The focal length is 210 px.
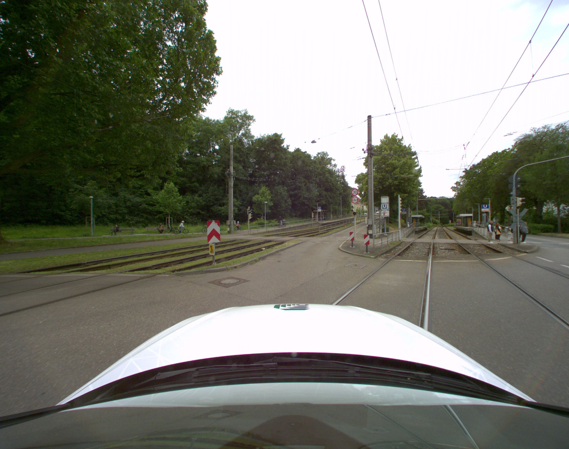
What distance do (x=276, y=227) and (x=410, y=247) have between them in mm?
21644

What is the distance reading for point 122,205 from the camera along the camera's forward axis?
1283 inches

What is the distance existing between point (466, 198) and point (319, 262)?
297 ft

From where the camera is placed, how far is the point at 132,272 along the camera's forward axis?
6693 mm

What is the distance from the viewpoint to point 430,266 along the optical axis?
7274mm

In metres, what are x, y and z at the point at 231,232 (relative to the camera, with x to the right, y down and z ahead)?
(-6.93, 1.11, 25.91)

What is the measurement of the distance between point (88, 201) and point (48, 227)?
4.91 metres

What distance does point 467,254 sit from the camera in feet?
33.6

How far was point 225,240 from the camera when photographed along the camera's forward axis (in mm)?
17885

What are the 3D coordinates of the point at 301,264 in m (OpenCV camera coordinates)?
(0.47, 1.51, 7.86)

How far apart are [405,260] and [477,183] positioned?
192 ft

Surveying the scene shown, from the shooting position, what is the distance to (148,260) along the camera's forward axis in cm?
979

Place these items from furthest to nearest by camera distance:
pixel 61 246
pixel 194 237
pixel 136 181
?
pixel 136 181 → pixel 194 237 → pixel 61 246

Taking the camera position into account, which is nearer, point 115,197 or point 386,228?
point 386,228

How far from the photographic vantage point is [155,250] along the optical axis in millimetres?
12596

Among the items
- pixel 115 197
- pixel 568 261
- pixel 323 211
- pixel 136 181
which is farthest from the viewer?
pixel 323 211

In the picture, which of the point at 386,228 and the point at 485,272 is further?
the point at 386,228

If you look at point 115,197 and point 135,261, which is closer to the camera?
point 135,261

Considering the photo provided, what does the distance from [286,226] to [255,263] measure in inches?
1064

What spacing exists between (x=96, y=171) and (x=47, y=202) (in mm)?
20300

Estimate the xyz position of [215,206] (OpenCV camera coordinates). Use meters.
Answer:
(-13.22, -2.98, 38.31)

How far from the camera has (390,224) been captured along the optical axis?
108 feet

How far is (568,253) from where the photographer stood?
11.0 metres
